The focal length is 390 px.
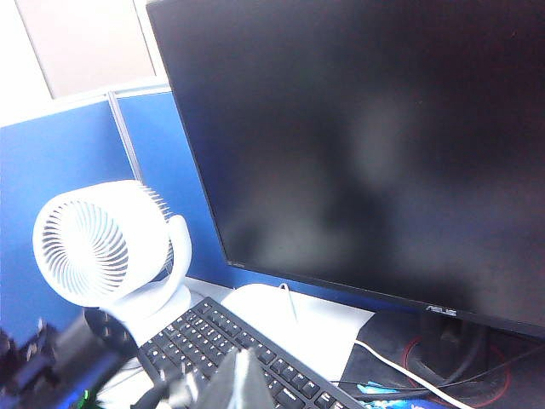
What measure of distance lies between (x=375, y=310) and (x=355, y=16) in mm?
452

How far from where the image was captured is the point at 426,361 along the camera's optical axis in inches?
18.87

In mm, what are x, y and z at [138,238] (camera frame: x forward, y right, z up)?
(613, -219, -55)

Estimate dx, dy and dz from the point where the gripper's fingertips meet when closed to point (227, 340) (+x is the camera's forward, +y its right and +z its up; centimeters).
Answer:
(48.1, -6.5, -16.7)

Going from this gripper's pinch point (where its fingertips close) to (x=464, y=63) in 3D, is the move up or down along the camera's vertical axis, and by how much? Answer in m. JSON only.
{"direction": "up", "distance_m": 0.141}

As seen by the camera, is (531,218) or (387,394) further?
(387,394)

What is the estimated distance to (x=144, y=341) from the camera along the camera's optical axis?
0.666 metres

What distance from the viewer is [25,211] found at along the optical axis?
0.689 meters

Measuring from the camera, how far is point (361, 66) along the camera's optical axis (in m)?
0.338

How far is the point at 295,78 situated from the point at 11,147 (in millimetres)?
551

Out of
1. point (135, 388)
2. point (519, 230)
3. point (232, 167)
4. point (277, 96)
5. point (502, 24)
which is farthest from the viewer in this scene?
point (135, 388)

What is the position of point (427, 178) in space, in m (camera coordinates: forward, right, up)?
(0.344, 0.133, 0.022)

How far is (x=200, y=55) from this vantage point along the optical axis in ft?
1.458

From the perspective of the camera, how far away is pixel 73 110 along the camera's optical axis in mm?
747

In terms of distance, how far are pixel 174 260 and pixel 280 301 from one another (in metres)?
0.205

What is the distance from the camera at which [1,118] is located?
0.652 m

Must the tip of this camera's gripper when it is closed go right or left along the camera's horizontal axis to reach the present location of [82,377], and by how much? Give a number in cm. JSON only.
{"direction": "left", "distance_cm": 15.3}

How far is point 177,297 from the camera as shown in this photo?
73.6 cm

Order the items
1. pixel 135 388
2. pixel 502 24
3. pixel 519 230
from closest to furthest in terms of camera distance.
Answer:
pixel 502 24 → pixel 519 230 → pixel 135 388

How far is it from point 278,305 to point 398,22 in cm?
50.0

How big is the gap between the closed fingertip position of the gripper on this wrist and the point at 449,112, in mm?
282

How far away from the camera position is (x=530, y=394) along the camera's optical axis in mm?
426

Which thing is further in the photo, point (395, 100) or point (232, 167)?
point (232, 167)

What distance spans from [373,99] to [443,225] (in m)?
0.130

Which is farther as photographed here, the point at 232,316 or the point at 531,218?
the point at 232,316

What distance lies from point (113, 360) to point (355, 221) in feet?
0.863

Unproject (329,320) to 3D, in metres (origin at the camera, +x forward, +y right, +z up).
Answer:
(0.615, 0.083, -0.186)
